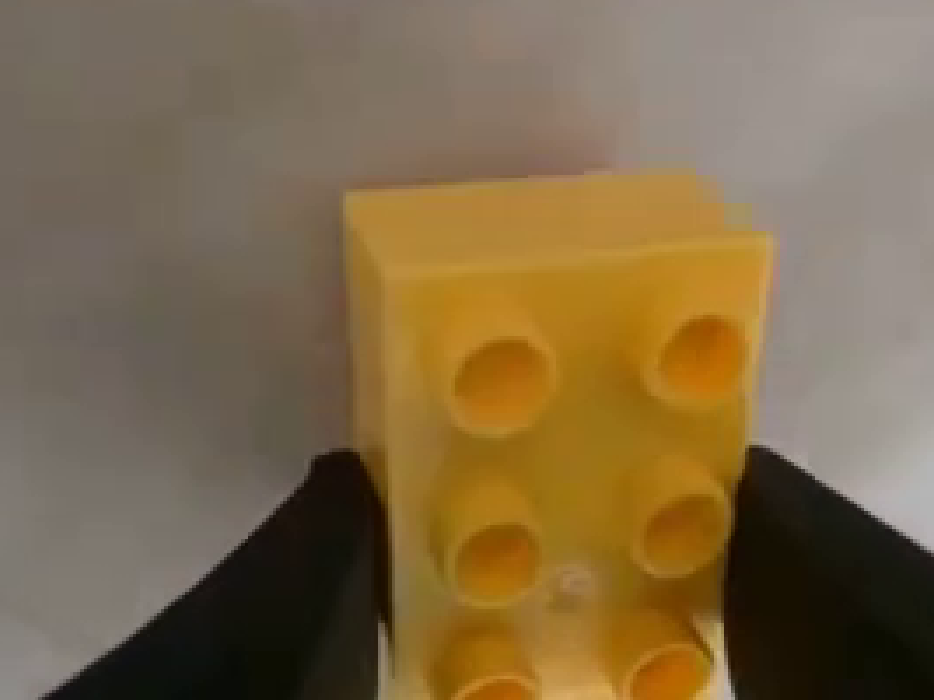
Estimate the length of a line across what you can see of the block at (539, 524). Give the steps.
True size ≈ 2.9 cm
Edge pixels: (391, 532), (730, 514)
Apparent size = √((730 − 391)² + (532 − 514)²) = 339 px
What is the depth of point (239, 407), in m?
0.110
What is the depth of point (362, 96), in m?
0.101
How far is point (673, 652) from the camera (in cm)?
10.3
